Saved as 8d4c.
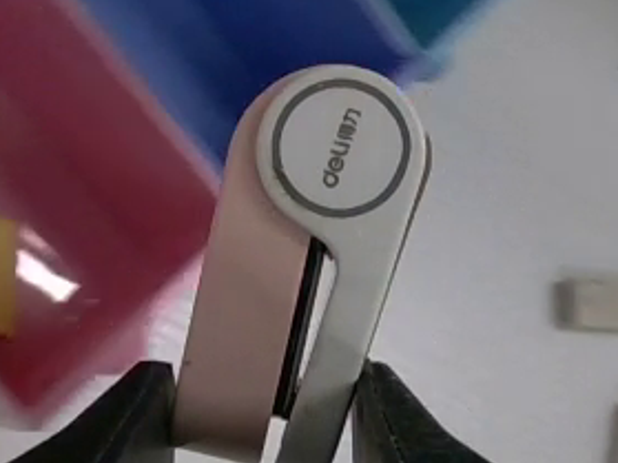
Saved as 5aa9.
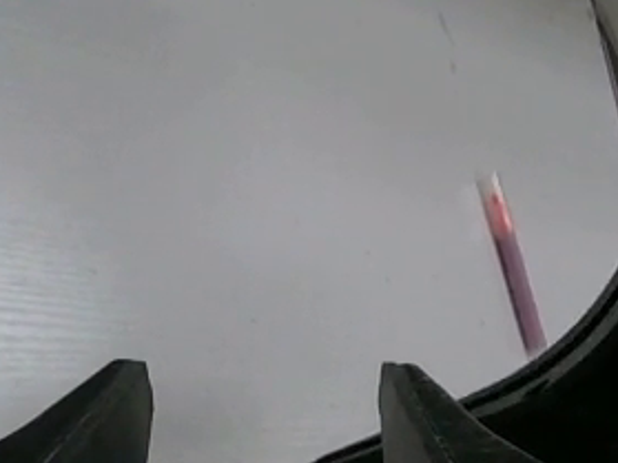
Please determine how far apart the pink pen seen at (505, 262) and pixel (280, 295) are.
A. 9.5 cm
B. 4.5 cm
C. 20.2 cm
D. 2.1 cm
C. 20.2 cm
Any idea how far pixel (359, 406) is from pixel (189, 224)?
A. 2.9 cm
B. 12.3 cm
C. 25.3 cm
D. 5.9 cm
B. 12.3 cm
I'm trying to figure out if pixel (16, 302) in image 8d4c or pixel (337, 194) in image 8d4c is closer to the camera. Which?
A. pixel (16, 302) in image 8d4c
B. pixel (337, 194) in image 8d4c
B. pixel (337, 194) in image 8d4c
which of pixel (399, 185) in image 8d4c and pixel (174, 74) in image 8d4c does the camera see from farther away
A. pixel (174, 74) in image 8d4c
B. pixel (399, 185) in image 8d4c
A. pixel (174, 74) in image 8d4c
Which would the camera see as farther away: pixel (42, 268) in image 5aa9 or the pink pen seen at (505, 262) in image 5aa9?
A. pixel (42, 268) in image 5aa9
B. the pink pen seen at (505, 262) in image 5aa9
B. the pink pen seen at (505, 262) in image 5aa9
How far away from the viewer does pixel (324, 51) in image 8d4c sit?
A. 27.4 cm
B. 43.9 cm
A. 27.4 cm
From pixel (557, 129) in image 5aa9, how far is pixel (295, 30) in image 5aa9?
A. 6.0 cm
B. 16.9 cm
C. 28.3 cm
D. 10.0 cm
C. 28.3 cm
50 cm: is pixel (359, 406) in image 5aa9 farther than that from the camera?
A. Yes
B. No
B. No
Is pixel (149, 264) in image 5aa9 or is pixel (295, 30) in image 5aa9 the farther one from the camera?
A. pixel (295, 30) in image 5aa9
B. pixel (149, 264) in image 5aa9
A. pixel (295, 30) in image 5aa9
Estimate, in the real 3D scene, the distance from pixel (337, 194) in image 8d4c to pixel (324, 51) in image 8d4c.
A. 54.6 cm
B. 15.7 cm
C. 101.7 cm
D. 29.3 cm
B. 15.7 cm
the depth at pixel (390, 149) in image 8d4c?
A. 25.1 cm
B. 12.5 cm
B. 12.5 cm
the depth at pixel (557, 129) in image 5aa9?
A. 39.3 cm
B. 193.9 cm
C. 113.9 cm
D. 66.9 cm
D. 66.9 cm
